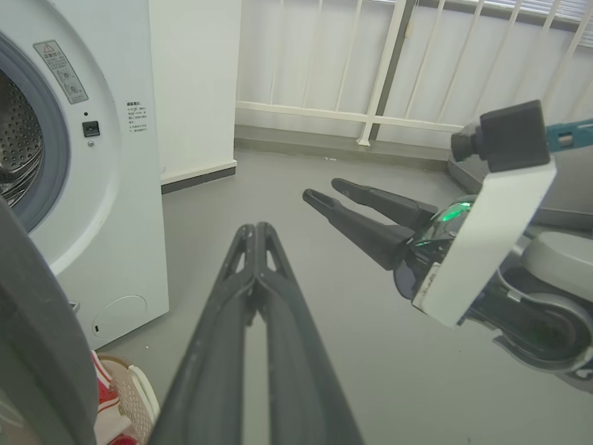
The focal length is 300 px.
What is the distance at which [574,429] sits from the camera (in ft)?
2.195

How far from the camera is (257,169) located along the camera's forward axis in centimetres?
148.1

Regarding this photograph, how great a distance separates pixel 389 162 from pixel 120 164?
155.7cm

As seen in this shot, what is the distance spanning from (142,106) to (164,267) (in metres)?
0.344

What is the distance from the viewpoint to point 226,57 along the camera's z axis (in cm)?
113.1

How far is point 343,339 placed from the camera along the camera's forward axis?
76.8 cm

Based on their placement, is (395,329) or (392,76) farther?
(392,76)

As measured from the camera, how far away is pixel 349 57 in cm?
167.5

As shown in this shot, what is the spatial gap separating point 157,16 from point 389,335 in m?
1.149

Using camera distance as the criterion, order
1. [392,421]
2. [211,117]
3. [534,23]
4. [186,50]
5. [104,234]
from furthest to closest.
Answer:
[534,23], [211,117], [186,50], [392,421], [104,234]

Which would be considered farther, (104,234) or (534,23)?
(534,23)

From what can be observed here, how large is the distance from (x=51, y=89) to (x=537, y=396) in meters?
1.105

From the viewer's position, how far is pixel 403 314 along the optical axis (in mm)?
868

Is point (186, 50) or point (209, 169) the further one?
point (209, 169)

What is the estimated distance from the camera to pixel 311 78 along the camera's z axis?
176.1 cm

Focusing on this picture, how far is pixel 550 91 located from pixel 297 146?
52.16 inches

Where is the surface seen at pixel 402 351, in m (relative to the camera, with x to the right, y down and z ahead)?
(0.254, 0.313, 0.769)

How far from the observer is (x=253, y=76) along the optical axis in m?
1.786

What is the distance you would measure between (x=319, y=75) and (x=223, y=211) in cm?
109.9

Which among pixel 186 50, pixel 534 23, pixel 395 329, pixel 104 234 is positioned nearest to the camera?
pixel 104 234

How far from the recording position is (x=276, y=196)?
4.224 ft

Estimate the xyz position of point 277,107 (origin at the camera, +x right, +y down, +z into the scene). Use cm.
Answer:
(-11.9, -72.0, 186.7)

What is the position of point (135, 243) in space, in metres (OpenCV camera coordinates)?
(-0.306, 0.040, 0.549)
